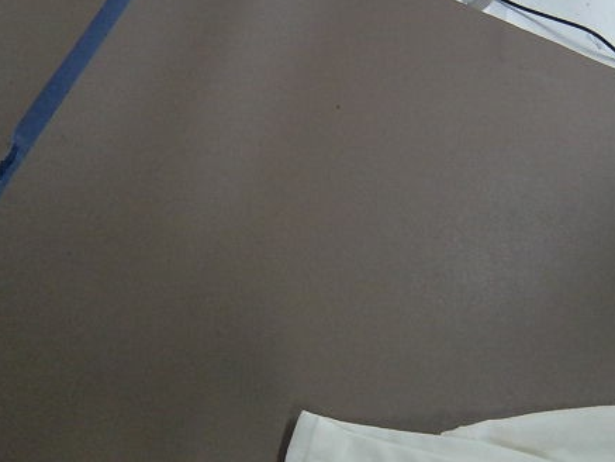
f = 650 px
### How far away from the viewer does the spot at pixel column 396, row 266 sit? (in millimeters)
The camera is 293 millimeters from the spot at pixel column 396, row 266.

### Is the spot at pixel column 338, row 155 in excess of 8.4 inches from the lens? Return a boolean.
true

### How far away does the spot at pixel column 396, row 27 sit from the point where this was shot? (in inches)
Estimated at 14.5 inches.

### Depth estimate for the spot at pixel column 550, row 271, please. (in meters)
0.314 meters.

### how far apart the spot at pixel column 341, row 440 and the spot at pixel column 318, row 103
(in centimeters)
Around 16.4 centimeters.

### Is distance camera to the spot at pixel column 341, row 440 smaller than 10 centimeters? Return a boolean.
false

